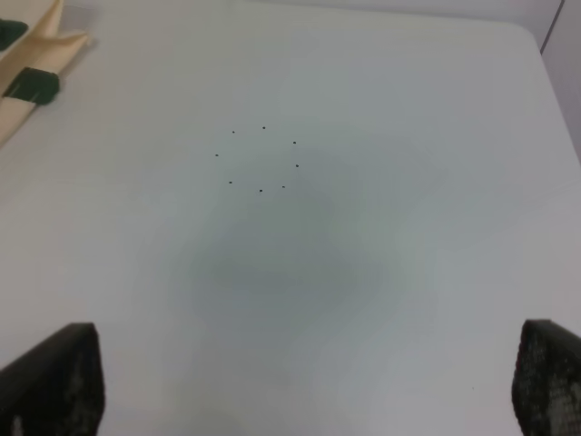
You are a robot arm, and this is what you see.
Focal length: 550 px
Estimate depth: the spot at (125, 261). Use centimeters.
42.9 centimeters.

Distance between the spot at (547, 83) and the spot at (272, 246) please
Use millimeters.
376 millimeters.

